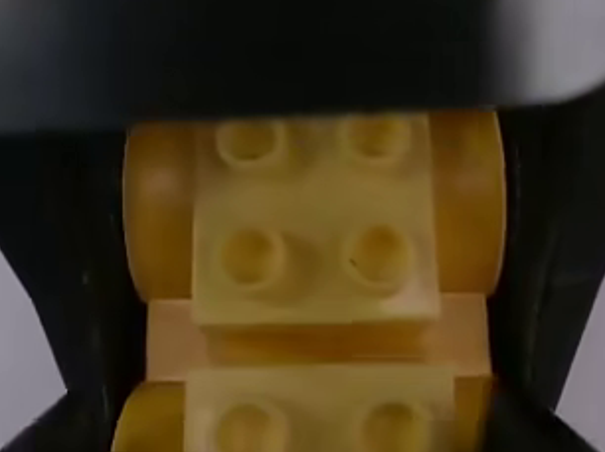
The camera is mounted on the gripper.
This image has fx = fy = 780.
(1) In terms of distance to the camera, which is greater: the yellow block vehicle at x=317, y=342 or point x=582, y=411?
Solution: The farther one is point x=582, y=411.
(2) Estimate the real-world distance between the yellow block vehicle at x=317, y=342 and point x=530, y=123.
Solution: That's roughly 3.9 centimetres.
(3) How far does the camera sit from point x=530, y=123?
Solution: It's 9.6 centimetres away.
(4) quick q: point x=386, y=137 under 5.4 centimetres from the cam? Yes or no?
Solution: no
